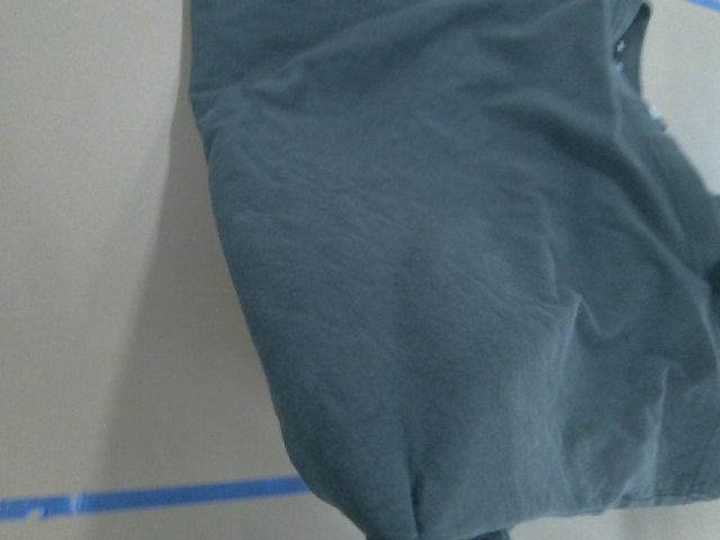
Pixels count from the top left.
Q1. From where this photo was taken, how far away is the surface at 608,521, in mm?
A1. The surface at 608,521 lies at roughly 330 mm from the camera.

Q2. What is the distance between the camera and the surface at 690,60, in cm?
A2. The range from the camera to the surface at 690,60 is 44.9 cm.

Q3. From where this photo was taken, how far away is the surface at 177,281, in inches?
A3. In this image, the depth of the surface at 177,281 is roughly 11.2 in.

